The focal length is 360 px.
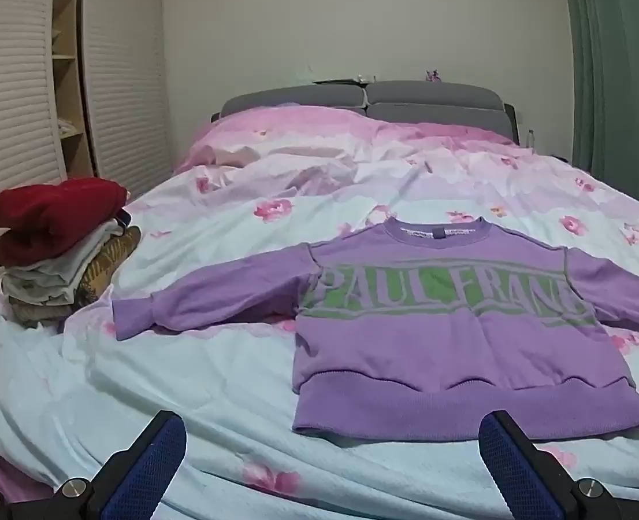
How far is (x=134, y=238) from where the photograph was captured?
63.2 centimetres

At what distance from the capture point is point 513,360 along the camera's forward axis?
27.6 cm

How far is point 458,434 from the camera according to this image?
209mm

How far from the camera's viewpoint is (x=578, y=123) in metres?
1.907

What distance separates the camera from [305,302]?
0.393 m

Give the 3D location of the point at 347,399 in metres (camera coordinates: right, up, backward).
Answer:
(0.020, -0.099, -0.241)

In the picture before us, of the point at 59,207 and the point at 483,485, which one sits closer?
the point at 483,485

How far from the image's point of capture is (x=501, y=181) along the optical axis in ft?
2.457

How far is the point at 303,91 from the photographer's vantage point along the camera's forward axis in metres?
1.990

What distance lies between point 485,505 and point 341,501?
3.54 inches

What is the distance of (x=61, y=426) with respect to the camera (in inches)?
9.46

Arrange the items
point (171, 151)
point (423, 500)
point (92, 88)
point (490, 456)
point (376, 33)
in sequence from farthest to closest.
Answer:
point (171, 151) > point (376, 33) > point (92, 88) > point (423, 500) > point (490, 456)

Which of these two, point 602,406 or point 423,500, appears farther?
point 602,406

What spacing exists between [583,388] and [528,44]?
260.7cm

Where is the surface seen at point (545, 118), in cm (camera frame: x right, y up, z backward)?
(157.7, 107.4, -203.0)

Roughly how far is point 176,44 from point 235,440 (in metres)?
2.751

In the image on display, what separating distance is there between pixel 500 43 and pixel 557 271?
229.6 centimetres

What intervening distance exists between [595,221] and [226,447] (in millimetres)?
737

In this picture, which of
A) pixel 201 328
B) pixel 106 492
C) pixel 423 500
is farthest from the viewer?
pixel 201 328

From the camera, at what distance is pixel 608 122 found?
155.4 cm

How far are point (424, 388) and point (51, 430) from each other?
0.341m

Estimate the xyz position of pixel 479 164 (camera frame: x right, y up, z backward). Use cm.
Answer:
(40.8, 25.9, -83.9)

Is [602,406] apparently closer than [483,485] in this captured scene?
No
